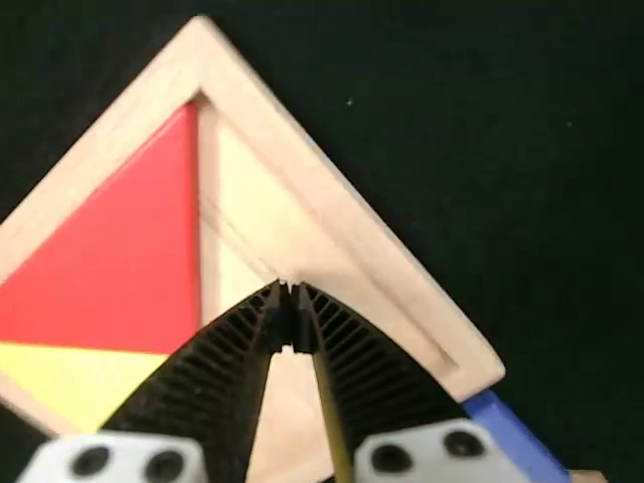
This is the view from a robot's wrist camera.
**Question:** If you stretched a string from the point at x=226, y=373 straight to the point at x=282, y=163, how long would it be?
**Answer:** About 5.4 cm

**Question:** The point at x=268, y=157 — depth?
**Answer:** About 11.9 cm

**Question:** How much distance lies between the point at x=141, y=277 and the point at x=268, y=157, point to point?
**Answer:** About 5.2 cm

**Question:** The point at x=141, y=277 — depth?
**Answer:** About 13.3 cm

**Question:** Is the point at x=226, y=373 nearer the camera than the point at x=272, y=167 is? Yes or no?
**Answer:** Yes

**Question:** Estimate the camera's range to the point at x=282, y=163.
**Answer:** About 11.9 cm

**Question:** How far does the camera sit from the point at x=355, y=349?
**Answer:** About 10.1 cm

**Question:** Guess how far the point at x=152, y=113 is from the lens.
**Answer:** About 11.5 cm

